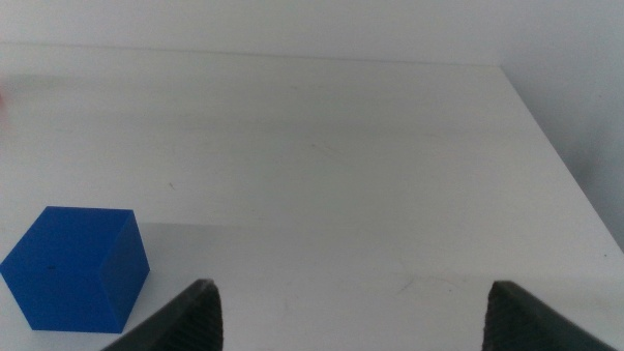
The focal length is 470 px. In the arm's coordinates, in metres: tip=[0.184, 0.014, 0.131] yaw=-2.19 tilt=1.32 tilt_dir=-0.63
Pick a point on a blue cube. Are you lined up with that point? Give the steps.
Blue cube: at (76, 270)
Spot straight below the gripper: below the image
Offset right in the image ~ -0.132 m
Offset up in the image ~ 0.092 m
Image right, in the arm's axes = (cos(yaw), sin(yaw)) = (cos(-2.19), sin(-2.19)) = (-0.580, -0.814)
Image up, in the arm's axes = (-sin(yaw), cos(yaw)) = (0.814, -0.580)
Move = offset right * image right + offset up * image up = -0.132 * (-0.580, -0.814) + 0.092 * (0.814, -0.580) = (0.151, 0.054) m
New position = tip + move = (0.184, 0.014) + (0.151, 0.054) = (0.335, 0.068) m
Distance to move = sqrt(0.151**2 + 0.054**2) = 0.160 m
Lined up (within 0.02 m)? 0.160 >= 0.02, so no
